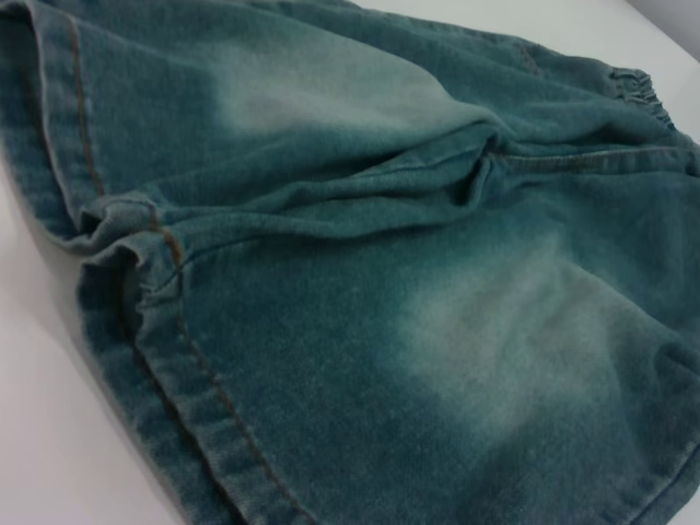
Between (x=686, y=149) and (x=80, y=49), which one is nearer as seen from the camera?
(x=80, y=49)

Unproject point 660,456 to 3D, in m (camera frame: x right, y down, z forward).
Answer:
(0.132, 0.080, 0.281)

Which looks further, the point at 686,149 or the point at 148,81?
the point at 686,149

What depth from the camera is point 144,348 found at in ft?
0.681

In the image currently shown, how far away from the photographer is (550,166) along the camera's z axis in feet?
1.312

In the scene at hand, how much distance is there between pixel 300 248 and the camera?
26.5cm

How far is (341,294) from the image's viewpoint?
0.859 feet

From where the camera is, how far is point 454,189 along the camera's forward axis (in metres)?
0.337

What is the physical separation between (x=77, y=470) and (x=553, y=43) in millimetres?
559

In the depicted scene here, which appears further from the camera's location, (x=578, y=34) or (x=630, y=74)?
(x=578, y=34)

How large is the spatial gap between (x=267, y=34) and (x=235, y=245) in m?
0.161

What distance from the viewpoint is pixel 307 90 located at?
0.339 m

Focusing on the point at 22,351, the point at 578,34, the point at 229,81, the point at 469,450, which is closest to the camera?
the point at 22,351

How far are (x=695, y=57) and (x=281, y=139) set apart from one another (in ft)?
2.593

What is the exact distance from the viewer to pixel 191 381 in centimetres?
20.7

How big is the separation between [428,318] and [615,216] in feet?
0.611

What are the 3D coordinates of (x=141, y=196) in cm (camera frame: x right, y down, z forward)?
(-6.7, -2.3, 22.3)

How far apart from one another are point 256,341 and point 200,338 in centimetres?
2.0

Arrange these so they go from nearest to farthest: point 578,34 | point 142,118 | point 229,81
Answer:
point 142,118, point 229,81, point 578,34

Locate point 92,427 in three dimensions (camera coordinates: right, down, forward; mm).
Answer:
(-70, 45, 189)

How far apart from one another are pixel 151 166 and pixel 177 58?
70 millimetres

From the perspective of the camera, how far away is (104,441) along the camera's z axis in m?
0.188

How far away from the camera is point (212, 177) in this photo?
0.835 ft
